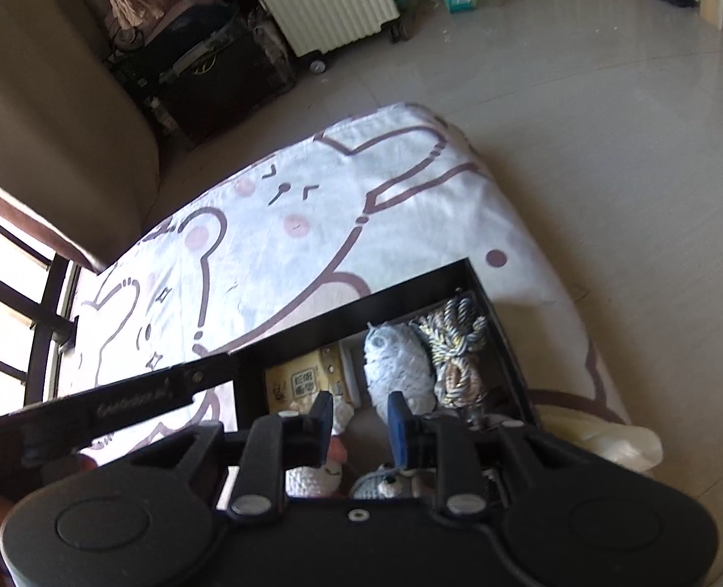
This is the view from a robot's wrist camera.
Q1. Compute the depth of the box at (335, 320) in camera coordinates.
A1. 27 centimeters

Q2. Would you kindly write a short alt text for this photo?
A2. A black gripper hovers over an open box of small handmade-looking items on a cartoon-print cover.

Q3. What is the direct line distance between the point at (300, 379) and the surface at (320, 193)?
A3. 24 centimeters

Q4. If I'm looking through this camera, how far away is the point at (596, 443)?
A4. 20 centimeters

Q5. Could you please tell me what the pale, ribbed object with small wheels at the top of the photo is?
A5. It appears to be a hard-shell rolling suitcase.

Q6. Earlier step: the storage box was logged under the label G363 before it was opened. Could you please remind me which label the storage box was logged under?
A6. Label G363.

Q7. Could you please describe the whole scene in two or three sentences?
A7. A black gripper reaches over an open black box holding small items, including crocheted-looking figures, a bundle of twisted cord and a pale fuzzy object. The box rests on a white cloth-covered surface printed with brown-outlined cartoon animals. Behind it are a shiny tiled floor, a pale ribbed suitcase on wheels and a brown curtain.

